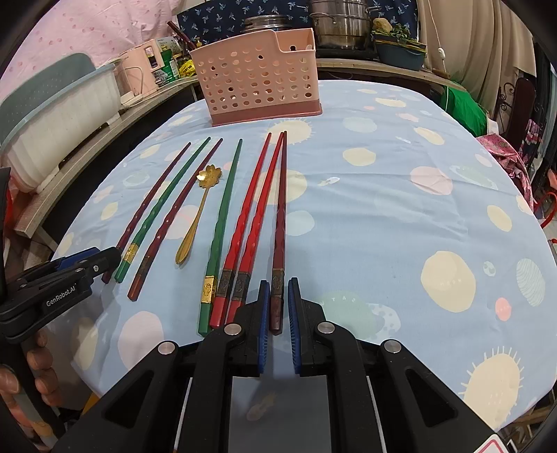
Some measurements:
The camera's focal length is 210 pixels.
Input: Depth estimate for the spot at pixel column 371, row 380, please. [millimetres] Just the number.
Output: 61
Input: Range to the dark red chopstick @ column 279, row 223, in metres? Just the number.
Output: 0.163
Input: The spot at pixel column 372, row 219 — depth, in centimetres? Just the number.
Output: 15.2
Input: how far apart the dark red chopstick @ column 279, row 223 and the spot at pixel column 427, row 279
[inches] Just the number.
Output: 4.5
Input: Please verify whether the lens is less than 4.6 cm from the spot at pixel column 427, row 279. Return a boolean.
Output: False
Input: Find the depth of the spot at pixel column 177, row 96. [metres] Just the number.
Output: 0.629
